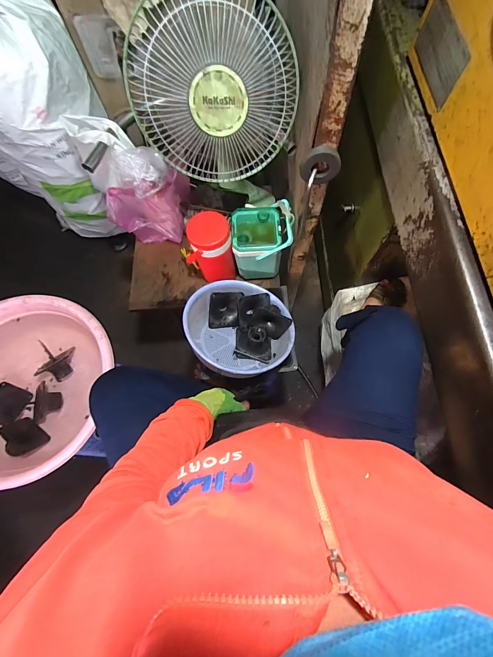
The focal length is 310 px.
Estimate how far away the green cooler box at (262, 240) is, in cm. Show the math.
Endpoints: (263, 206), (263, 279)
True span ≈ 19.5 cm
Span in pixels = 279 − 206 = 73 px
Depth = focal length × true span / span in pixels = 310 × 19.5 / 73 = 82.8 cm
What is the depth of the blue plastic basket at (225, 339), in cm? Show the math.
Endpoints: (183, 329), (295, 329)
True span ≈ 27.6 cm
Span in pixels = 295 − 183 = 112 px
Depth = focal length × true span / span in pixels = 310 × 27.6 / 112 = 76.4 cm
